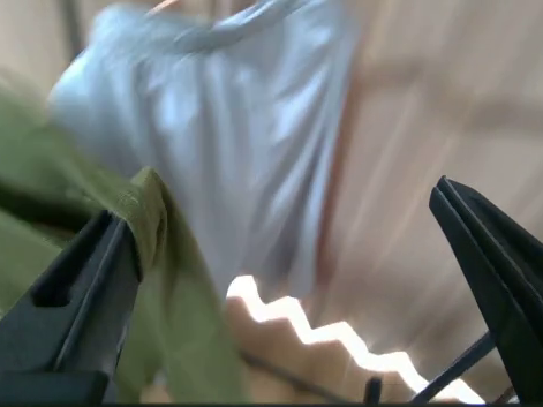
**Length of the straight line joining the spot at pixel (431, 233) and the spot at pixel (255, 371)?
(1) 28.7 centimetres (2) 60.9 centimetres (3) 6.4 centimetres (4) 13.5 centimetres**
2

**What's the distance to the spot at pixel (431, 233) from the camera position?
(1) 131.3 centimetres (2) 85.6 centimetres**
2

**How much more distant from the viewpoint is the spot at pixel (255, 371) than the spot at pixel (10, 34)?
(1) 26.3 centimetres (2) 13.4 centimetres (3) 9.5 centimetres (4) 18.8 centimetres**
1

